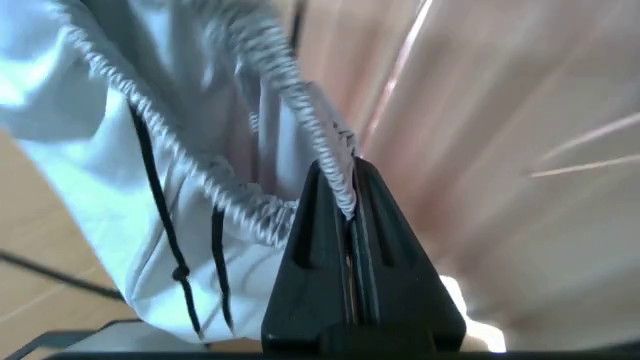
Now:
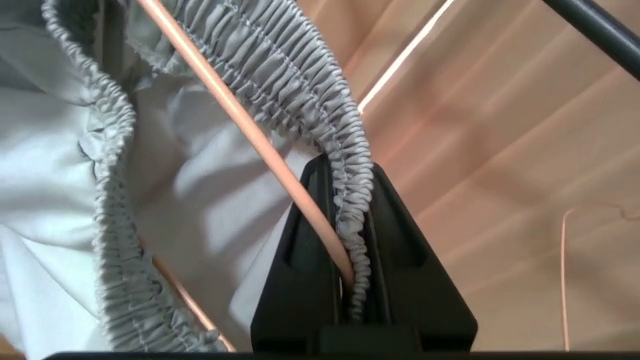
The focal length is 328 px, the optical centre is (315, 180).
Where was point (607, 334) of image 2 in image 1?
out of view
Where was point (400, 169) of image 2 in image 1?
[472, 68]
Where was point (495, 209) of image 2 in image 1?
[601, 79]
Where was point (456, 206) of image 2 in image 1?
[548, 91]
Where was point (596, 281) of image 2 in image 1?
out of view
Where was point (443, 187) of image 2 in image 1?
[527, 73]
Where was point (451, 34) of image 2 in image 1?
out of view
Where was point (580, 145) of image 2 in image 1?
out of view
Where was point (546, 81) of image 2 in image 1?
out of view
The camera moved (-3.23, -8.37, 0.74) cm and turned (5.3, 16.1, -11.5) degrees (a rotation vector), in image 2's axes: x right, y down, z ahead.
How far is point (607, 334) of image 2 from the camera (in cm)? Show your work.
Match in image 1: out of view, so can't triangulate
Estimated depth ≈ 58.7 cm
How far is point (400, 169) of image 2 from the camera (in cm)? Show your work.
Match in image 1: (472, 68)
Lens distortion: small
Without the rotation = (472, 68) rotated by (-5.3, -16.1, 11.5) degrees = (382, 130)
Disparity in y = 130 − 169 = -39 px
Pixels from centre = 130 − 180 = -50 px
Depth = (focal length × move down − pixels from centre × move ahead) / disparity = (328 × (-8.37) − (-50) × 0.74) / (-39) = (-2745.36 − (-37)) / (-39) = -2708.36 / (-39) = 69.4 cm
